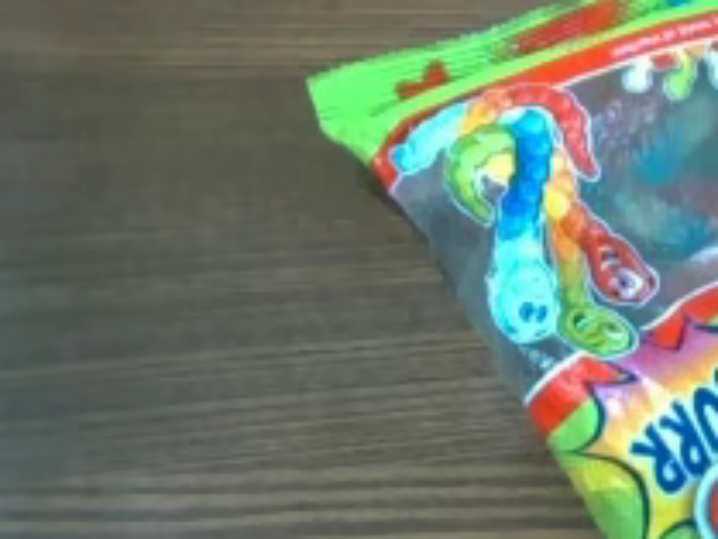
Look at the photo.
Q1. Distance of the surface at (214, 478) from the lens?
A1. Close to 24.9 centimetres.

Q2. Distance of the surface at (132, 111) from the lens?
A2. Close to 30.9 centimetres.

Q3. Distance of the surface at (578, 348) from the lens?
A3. Close to 23.7 centimetres.

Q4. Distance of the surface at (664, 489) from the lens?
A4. Close to 22.2 centimetres.

